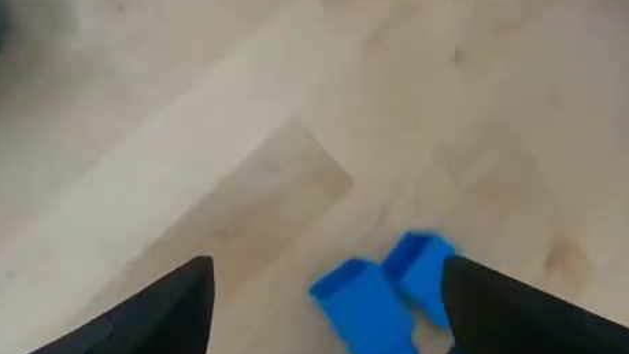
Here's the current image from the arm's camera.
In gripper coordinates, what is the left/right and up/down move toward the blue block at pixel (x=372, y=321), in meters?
Right 0.032 m; down 0.069 m.

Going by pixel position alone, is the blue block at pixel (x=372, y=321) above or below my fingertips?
Below.

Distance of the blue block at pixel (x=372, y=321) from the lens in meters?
0.210 m.

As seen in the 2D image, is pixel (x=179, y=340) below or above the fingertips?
Below.

